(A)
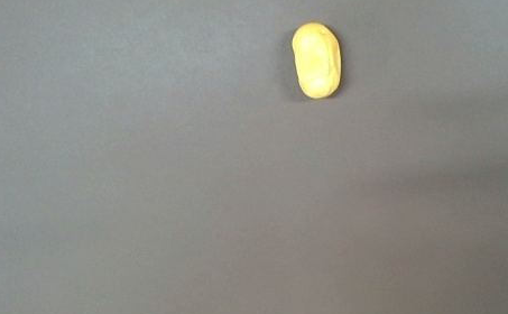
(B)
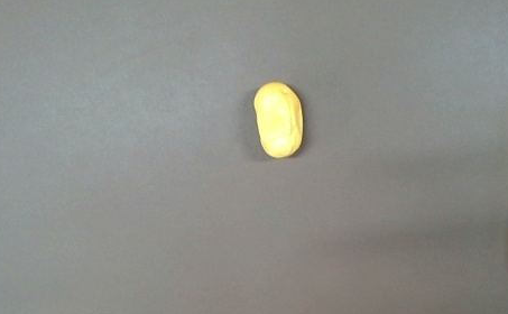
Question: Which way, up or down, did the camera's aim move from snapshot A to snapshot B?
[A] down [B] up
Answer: [B]

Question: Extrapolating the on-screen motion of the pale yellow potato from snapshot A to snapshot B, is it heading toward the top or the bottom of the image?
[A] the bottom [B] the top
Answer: [A]

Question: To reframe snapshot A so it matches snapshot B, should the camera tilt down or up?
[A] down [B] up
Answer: [B]

